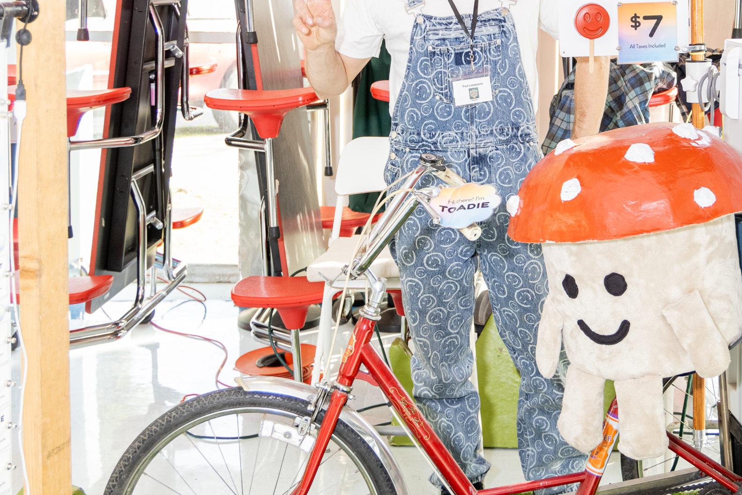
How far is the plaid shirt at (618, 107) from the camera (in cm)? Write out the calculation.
Opposite edges: (550, 116), (675, 77)
Physical size ≈ 38.8 cm
Apparent size = sqrt((675 - 550)^2 + (116 - 77)^2) = 131 px
Focal length ≈ 1010 px
Distance from the camera = focal length * physical size / apparent size = 1010 * 38.8 / 131 = 299.1 cm
